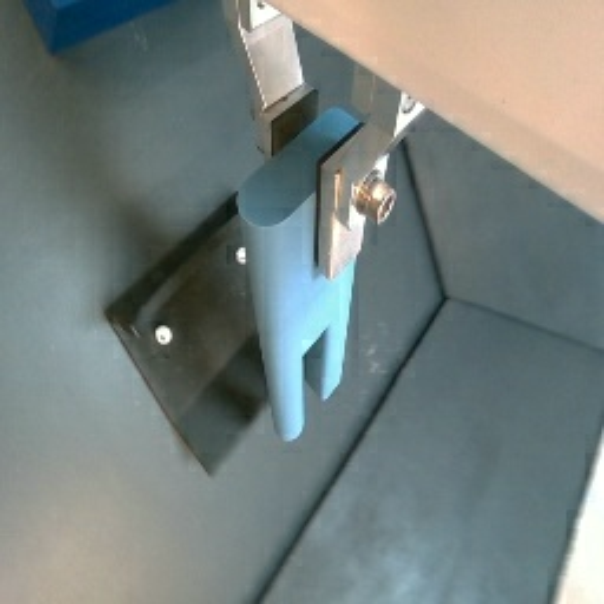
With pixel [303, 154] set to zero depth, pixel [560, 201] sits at 27.1 cm.
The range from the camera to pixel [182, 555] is 27.9 cm.
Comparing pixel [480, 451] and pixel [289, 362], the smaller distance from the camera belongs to pixel [289, 362].
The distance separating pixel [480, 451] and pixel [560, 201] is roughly 22.9 cm.
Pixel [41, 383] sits 22.1 cm from the camera.
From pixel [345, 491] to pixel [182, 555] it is 15.7 cm.
